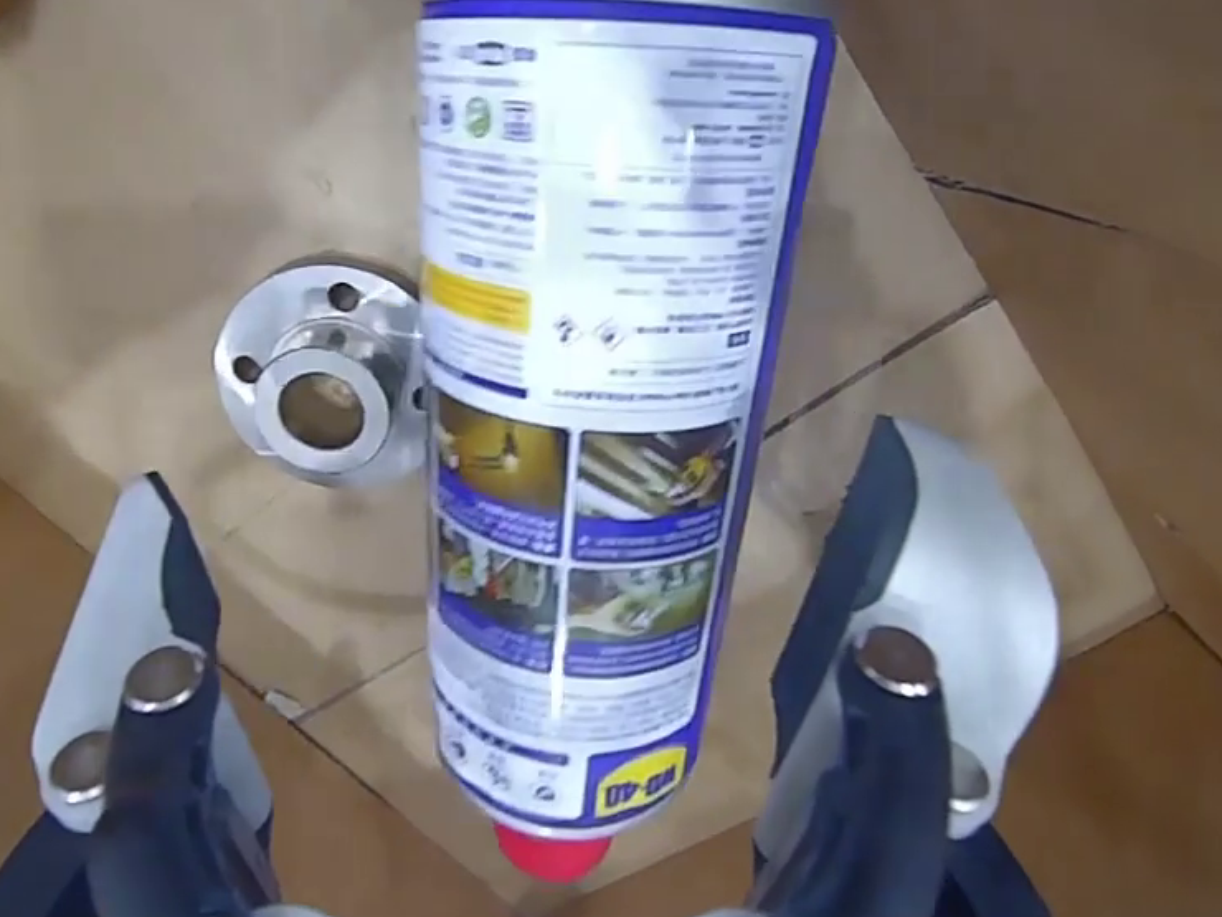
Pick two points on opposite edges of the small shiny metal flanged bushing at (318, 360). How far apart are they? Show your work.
Actual size: about 5.2 cm
Endpoints: (311, 260), (327, 483)
Size in pixels = sqrt((327 - 311)^2 + (483 - 260)^2) = 224 px
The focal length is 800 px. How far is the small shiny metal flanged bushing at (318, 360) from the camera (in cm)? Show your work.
Depth = focal length * actual size / size in pixels = 800 * 5.2 / 224 = 18.6 cm
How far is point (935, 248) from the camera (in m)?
0.176
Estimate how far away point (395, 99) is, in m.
0.169
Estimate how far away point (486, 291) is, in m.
0.121
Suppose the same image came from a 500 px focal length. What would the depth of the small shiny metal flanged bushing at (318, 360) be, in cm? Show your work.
Depth = focal length * actual size / size in pixels = 500 * 5.2 / 224 = 11.6 cm
